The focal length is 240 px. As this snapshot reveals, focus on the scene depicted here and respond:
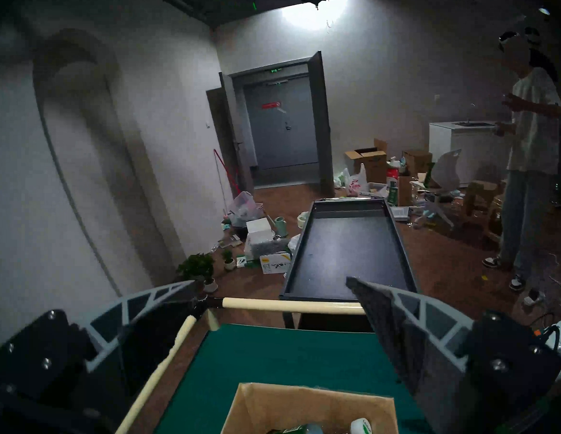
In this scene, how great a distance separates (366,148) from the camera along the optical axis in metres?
4.296

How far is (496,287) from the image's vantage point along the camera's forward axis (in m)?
1.584

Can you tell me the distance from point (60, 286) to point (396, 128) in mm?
4889

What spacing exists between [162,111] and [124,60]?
62.4cm

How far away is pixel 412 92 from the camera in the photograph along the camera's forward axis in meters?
3.686

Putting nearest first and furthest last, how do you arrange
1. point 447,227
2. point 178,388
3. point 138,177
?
point 178,388
point 138,177
point 447,227

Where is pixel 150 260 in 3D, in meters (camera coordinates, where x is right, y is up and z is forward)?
(-1.298, -0.435, 2.224)

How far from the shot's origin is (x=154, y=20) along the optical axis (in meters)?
2.144

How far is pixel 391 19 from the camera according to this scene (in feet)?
10.599

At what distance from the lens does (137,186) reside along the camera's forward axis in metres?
2.149

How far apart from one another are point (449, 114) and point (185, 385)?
5025 millimetres

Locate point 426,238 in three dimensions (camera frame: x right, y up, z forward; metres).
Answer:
(1.603, -0.237, 2.434)

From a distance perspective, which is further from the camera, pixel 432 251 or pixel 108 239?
pixel 432 251

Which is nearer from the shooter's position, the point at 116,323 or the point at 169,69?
the point at 116,323

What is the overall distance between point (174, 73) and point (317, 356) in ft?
10.366

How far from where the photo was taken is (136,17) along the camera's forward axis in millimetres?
1849

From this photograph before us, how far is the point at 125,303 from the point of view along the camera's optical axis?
79 mm

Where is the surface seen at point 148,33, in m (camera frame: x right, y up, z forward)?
(-1.381, 1.929, 2.054)

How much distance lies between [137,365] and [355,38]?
480.2 centimetres

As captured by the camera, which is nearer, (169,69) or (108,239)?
(108,239)

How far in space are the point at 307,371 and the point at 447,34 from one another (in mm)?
5046

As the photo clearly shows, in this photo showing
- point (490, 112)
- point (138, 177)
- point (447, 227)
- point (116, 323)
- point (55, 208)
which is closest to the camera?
point (116, 323)

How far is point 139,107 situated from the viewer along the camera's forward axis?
1.960 meters
